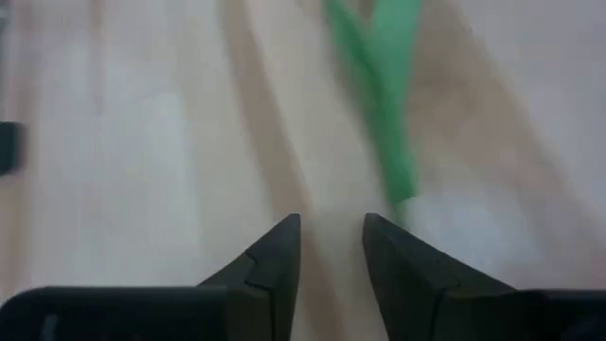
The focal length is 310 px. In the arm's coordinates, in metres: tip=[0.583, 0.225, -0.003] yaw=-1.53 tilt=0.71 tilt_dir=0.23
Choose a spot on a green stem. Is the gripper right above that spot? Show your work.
Green stem: at (384, 113)
Going straight down, the gripper lands at: (334, 225)
Error right in the picture ≈ 0.021 m
Error up in the picture ≈ 0.045 m
Picture right, in the arm's axes = (cos(yaw), sin(yaw)) = (cos(-1.53), sin(-1.53)) = (0.041, -0.999)
Picture up, in the arm's axes = (-sin(yaw), cos(yaw)) = (0.999, 0.041)
Move = error right × picture right + error up × picture up = 0.021 × (0.041, -0.999) + 0.045 × (0.999, 0.041) = (0.046, -0.019) m
Target = tip + move = (0.583, 0.225) + (0.046, -0.019) = (0.629, 0.206) m
Distance to move = √(0.046² + (-0.019)²) = 0.050 m
Lined up (within 0.02 m)? 0.050 ≥ 0.02, so no
